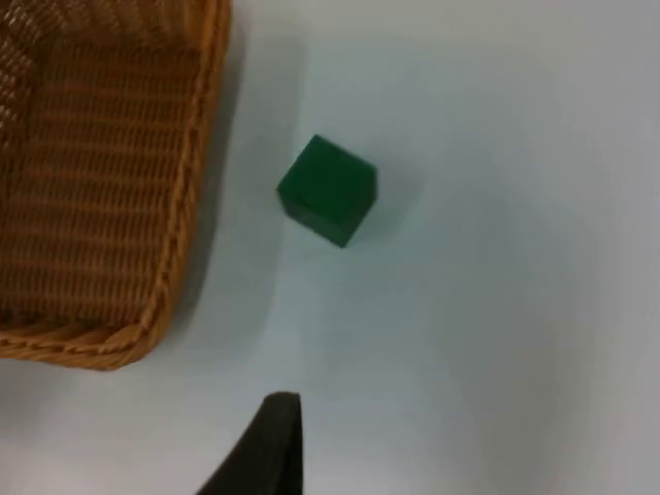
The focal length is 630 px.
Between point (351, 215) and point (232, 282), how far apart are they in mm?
100

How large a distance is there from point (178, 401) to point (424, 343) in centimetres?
16.9

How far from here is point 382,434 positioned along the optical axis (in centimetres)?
40.4

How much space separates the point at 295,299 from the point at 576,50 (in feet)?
0.94

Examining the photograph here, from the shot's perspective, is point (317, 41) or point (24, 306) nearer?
point (24, 306)

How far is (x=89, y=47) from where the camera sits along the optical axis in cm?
50.9

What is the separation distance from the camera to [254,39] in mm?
512

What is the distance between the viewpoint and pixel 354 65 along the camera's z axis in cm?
49.6

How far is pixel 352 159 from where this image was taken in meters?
0.41

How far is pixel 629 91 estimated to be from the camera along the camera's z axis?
468 millimetres

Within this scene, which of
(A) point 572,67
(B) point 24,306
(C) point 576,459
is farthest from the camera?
(A) point 572,67

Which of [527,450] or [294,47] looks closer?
[527,450]

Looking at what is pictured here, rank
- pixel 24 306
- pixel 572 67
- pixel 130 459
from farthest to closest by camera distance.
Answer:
pixel 572 67 → pixel 24 306 → pixel 130 459

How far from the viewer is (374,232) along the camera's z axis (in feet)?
1.47

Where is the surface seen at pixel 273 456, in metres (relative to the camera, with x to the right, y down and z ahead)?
(-0.008, 0.027, 0.090)

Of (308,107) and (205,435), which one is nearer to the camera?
(205,435)

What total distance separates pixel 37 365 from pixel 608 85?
0.46 metres

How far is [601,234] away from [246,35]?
31.3 centimetres

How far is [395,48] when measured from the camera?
498 mm

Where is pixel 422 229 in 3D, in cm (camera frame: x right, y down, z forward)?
(6.6, -2.6, 44.6)

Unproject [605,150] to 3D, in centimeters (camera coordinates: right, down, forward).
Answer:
(19.8, -8.3, 45.5)

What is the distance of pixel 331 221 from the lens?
0.40 metres

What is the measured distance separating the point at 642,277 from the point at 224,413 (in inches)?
11.49
